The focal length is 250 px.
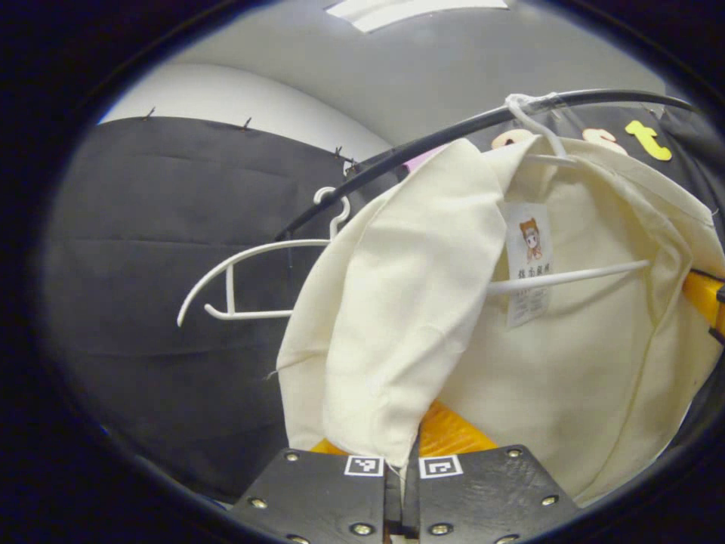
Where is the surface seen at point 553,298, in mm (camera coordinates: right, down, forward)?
(136, 21, 133)

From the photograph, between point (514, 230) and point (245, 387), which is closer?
point (514, 230)

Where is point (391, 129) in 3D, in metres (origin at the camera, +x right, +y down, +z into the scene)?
(0.266, -1.904, 2.375)

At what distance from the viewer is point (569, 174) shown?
125 mm

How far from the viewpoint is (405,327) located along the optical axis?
0.332ft

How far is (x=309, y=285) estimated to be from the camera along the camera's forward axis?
14.1cm

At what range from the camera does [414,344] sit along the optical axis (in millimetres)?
97

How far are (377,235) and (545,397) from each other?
0.545 feet

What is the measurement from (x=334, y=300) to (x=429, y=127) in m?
2.882

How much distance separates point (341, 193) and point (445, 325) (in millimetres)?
285

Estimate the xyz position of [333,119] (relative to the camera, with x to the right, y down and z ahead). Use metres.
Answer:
(-0.365, -1.730, 1.964)

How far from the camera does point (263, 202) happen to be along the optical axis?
36.74 inches

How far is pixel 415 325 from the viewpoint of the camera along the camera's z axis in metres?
0.101

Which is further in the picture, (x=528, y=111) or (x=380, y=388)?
(x=528, y=111)

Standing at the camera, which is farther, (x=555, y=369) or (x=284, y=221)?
(x=284, y=221)

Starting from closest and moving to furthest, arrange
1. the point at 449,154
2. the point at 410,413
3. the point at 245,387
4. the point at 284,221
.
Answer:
the point at 410,413 → the point at 449,154 → the point at 245,387 → the point at 284,221

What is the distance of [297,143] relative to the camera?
116.0 centimetres

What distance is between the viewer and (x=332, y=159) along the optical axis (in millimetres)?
1335

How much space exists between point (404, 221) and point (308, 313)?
0.080 m

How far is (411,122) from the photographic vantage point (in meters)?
2.179

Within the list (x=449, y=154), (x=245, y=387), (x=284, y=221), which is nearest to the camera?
(x=449, y=154)

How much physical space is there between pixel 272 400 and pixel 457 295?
902 mm
